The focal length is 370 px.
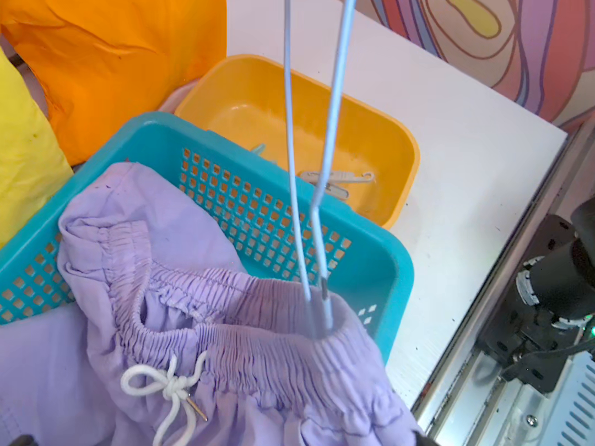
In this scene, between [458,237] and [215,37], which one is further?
[458,237]

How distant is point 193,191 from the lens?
13.78 inches

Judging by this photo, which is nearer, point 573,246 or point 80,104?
point 80,104

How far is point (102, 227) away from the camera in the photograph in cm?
24.7

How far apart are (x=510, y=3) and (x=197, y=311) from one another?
1.967 ft

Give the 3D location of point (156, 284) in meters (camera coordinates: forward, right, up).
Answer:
(0.246, -0.100, -0.041)

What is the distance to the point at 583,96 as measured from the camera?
24.48 inches

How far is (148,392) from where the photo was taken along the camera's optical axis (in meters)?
0.216

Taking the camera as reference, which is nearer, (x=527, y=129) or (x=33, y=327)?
(x=33, y=327)

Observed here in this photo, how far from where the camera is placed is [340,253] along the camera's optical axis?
328 mm

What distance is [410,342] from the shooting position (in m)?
0.388

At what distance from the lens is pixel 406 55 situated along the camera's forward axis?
2.034ft

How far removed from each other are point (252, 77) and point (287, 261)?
23.3 centimetres

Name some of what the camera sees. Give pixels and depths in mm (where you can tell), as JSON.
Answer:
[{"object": "pale blue wire hanger", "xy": [334, 110]}, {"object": "lilac drawstring shorts", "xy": [236, 439]}, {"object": "teal plastic basket", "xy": [157, 124], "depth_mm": 313}]

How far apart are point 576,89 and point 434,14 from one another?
21.9 centimetres

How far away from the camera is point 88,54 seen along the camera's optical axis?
1.092 feet

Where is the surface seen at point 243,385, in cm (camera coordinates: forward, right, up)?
(20.6, -3.2, -8.8)

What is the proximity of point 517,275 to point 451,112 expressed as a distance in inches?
9.15
